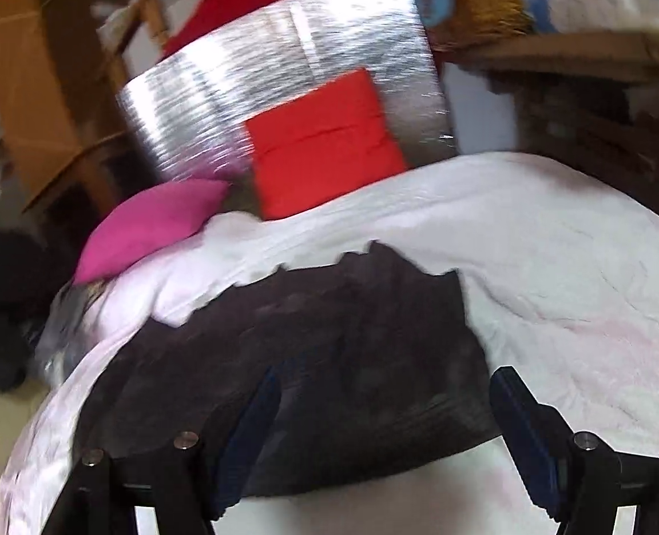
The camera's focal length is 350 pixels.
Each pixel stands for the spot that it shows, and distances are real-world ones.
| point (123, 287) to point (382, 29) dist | 998 millimeters |
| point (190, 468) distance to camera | 68 millimeters |
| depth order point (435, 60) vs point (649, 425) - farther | point (435, 60) |
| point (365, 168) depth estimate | 866 millimeters |
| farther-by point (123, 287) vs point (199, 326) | 270 millimeters |
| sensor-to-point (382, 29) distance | 869 millimeters |
